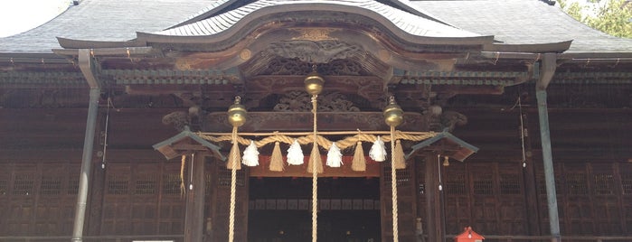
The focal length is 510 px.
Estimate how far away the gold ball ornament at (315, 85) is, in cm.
730.9
